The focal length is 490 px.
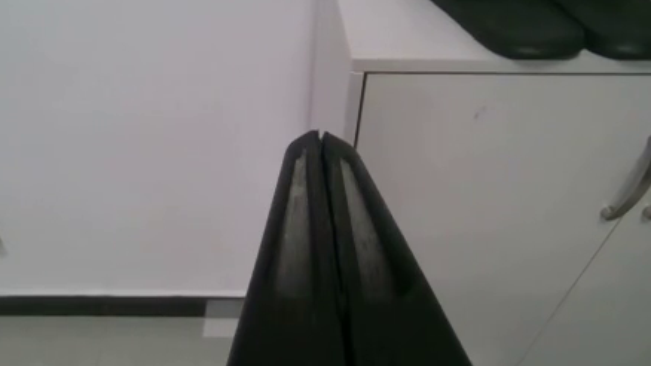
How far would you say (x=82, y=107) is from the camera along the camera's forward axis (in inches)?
27.69

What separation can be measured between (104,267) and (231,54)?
1.860 feet

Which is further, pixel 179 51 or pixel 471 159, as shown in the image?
pixel 179 51

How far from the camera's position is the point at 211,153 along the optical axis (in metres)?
0.787

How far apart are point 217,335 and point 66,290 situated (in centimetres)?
34.6

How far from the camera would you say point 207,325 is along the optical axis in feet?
3.558

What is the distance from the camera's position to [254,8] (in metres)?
0.630

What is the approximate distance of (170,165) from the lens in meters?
0.797

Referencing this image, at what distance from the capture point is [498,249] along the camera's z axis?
513mm

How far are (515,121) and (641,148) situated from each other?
0.419 ft

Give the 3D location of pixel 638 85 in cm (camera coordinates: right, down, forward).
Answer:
(23.5, -7.4, 38.6)

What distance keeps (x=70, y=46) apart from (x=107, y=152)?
190mm

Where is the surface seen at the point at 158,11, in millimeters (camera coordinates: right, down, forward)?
(-224, -228, 618)

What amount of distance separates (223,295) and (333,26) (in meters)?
0.771

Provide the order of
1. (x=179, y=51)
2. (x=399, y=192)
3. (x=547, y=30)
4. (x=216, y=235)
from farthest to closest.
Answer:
1. (x=216, y=235)
2. (x=179, y=51)
3. (x=399, y=192)
4. (x=547, y=30)

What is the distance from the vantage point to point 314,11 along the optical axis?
2.082ft

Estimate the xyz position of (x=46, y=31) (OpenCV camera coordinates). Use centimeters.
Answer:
(-38.1, -20.5, 61.8)

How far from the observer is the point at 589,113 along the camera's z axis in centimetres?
40.0

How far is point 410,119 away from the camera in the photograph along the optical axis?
379 mm

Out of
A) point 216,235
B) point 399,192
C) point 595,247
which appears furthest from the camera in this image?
point 216,235

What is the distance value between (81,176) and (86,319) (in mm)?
432

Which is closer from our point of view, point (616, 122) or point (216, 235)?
point (616, 122)

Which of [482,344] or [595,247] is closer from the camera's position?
[595,247]
